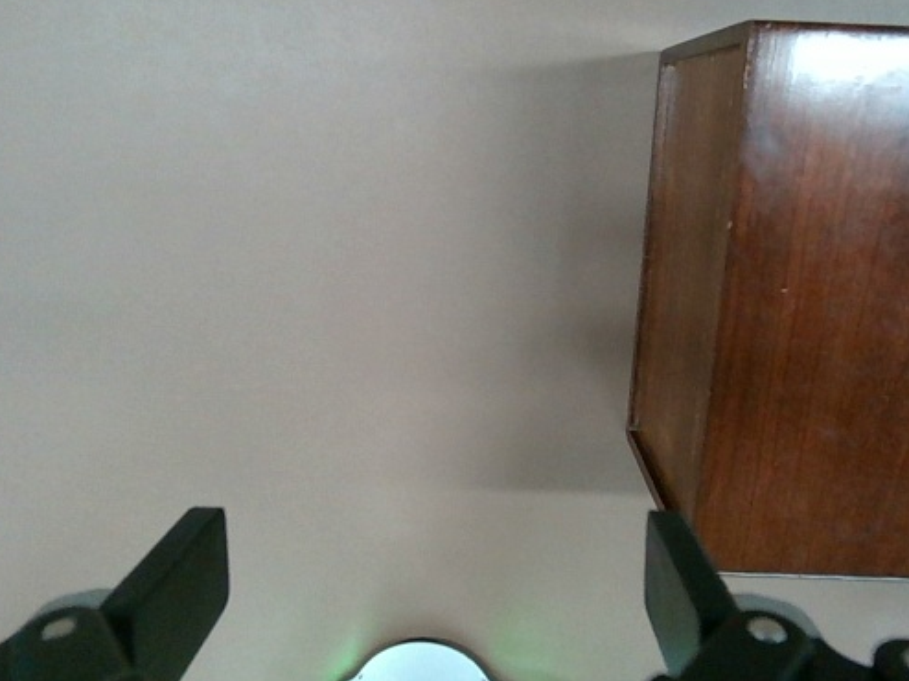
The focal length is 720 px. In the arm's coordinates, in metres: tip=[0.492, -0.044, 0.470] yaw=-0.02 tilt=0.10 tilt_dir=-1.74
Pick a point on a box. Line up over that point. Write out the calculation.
Box: at (862, 299)
Going straight down, the gripper lands at: (476, 248)
Error right in the image ≈ 0.234 m
Error up in the image ≈ -0.004 m
Image right, in the arm's axes = (cos(yaw), sin(yaw)) = (cos(-0.02), sin(-0.02)) = (1.000, -0.020)
Image up, in the arm's axes = (-sin(yaw), cos(yaw)) = (0.020, 1.000)
Move = error right · image right + error up · image up = 0.234 · (1.000, -0.020) + (-0.004) · (0.020, 1.000) = (0.234, -0.009) m
Goal = tip + move = (0.492, -0.044) + (0.234, -0.009) = (0.726, -0.053) m
Distance to move = √(0.234² + (-0.009)²) = 0.234 m
Already lined up (within 0.02 m)? 0.234 ≥ 0.02, so no
